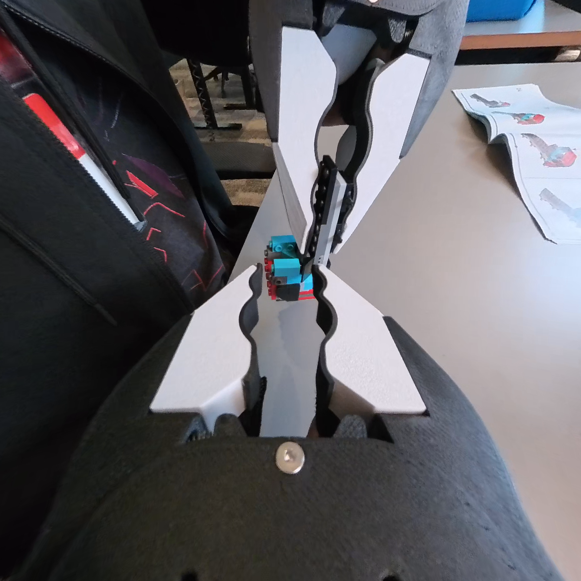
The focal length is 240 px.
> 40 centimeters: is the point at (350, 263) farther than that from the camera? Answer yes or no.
No
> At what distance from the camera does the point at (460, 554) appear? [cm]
4.0 centimeters
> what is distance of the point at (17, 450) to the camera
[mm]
132 millimeters
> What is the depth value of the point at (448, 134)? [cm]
35.5 centimeters
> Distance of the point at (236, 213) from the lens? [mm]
356 millimeters
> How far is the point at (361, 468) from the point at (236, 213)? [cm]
35.3 centimeters
